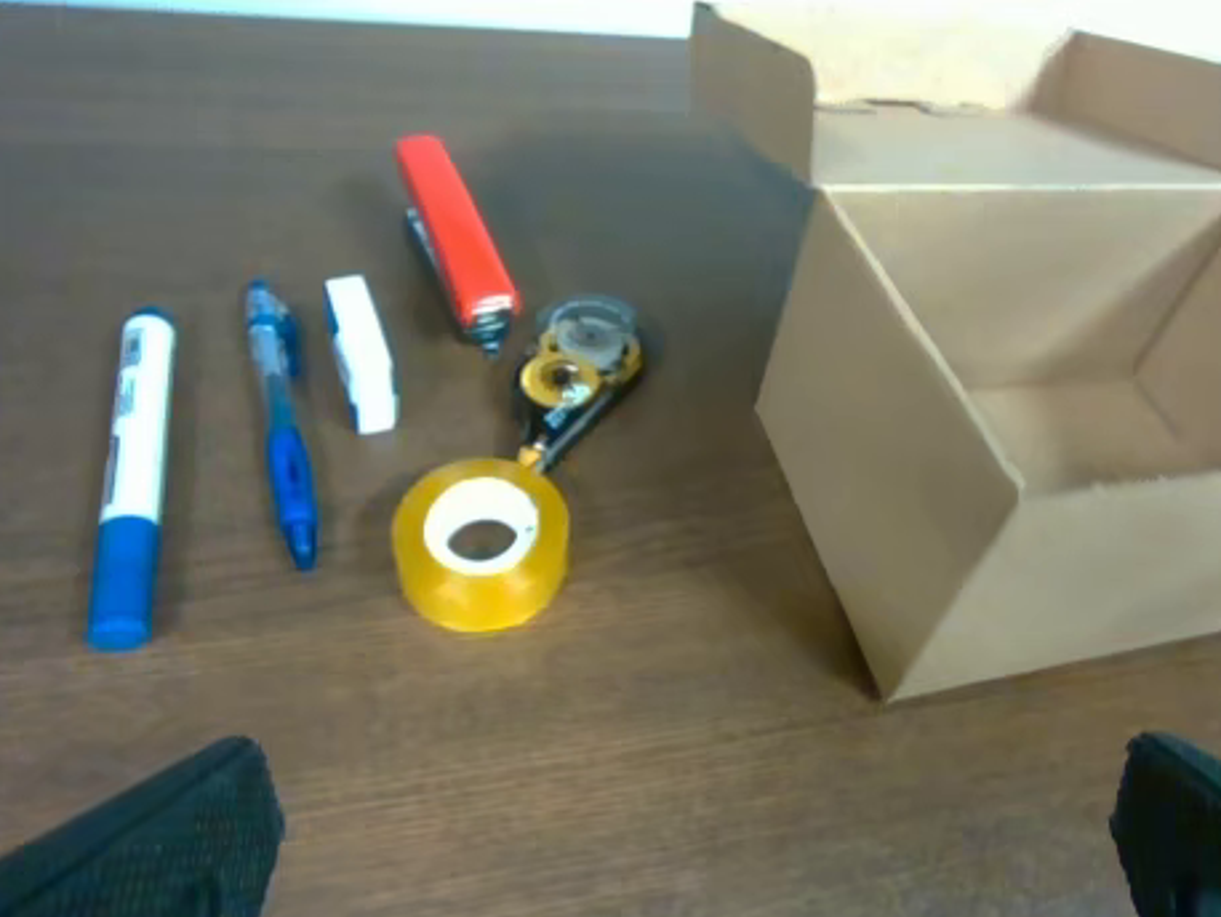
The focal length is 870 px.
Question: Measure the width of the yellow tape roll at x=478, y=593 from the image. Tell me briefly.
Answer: Close to 5.2 centimeters.

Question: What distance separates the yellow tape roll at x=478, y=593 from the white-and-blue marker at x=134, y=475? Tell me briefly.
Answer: Around 11.5 centimeters, point to point.

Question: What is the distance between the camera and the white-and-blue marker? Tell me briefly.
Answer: Somewhere near 26.6 centimeters.

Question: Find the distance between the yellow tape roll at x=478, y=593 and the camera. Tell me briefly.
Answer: Close to 25.7 centimeters.

